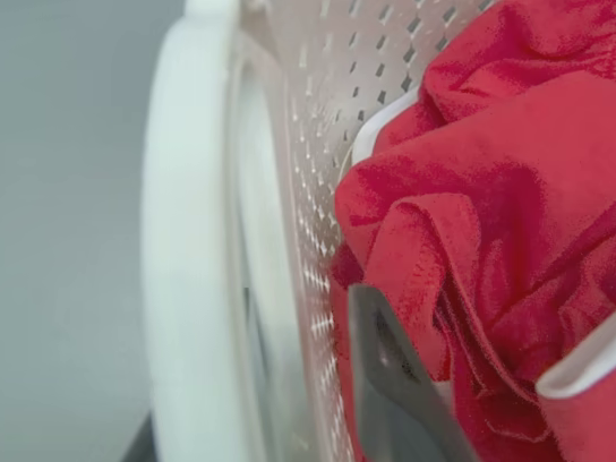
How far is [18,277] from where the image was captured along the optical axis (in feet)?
0.866

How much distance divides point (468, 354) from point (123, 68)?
22.0 centimetres

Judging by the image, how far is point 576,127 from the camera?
6.14 inches

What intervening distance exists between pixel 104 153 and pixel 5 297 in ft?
0.281

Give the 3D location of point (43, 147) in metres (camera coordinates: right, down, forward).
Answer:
(-0.132, -0.041, 0.278)

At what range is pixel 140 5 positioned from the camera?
28.7cm

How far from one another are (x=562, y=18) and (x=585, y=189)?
0.197 feet

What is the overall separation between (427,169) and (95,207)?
0.571 ft

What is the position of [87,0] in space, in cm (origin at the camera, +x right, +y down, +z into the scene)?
(-11.1, -11.6, 28.8)

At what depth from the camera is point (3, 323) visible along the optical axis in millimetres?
259

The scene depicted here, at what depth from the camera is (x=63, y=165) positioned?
27.6 cm

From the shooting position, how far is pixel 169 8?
287 mm

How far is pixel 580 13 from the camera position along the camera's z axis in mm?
178

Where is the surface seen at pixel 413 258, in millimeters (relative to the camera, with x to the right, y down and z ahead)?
(29, 8, 150)

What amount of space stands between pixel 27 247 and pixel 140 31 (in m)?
0.121

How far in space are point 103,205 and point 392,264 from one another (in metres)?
0.170

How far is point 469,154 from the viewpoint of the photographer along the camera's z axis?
0.157 metres

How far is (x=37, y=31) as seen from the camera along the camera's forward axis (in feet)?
0.942
